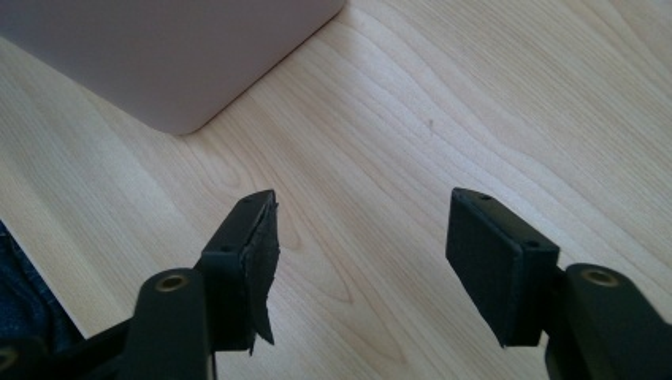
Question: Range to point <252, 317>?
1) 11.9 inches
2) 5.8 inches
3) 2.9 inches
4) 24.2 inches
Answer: 3

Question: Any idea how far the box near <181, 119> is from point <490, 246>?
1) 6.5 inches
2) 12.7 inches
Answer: 1

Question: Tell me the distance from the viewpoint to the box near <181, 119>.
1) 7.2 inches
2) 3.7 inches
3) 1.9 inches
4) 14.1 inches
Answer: 1

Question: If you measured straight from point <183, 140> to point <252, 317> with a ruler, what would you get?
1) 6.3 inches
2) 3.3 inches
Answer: 1

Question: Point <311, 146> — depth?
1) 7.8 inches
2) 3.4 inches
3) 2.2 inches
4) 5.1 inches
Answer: 1

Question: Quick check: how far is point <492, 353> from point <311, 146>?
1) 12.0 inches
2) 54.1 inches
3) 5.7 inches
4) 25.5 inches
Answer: 3

